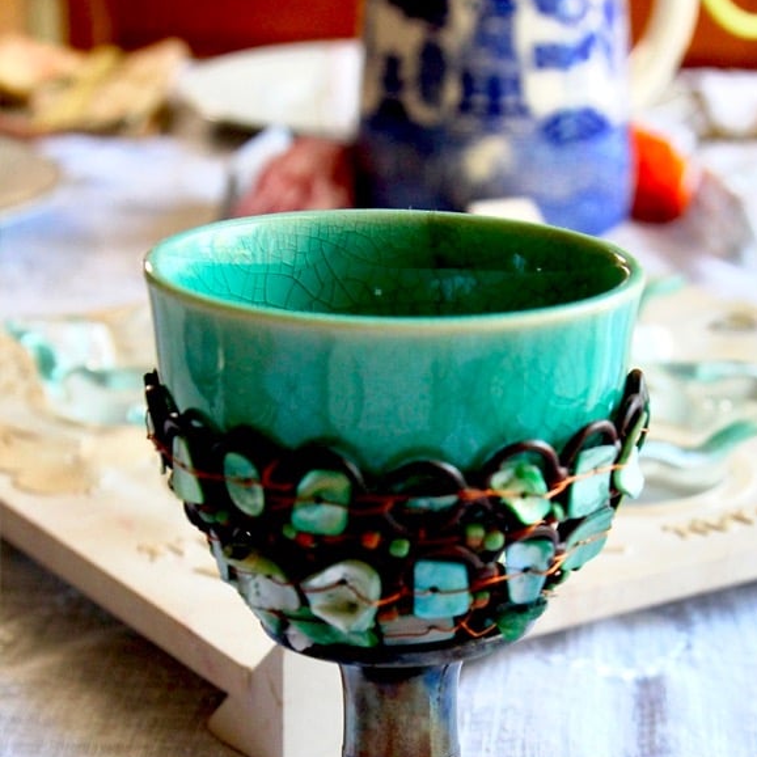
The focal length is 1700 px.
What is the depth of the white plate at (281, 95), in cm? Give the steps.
Edges: (177, 88), (361, 88)
Real size ≈ 13.3 cm
Size in pixels = 361 - 177 = 184 px
Distance = focal length * real size / size in pixels = 1700 * 13.3 / 184 = 122.9 cm
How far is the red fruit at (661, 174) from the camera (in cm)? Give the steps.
Edges: (655, 131), (655, 224)
Real size ≈ 5.5 cm
Size in pixels = 224 - 131 = 93 px
Distance = focal length * real size / size in pixels = 1700 * 5.5 / 93 = 100.5 cm
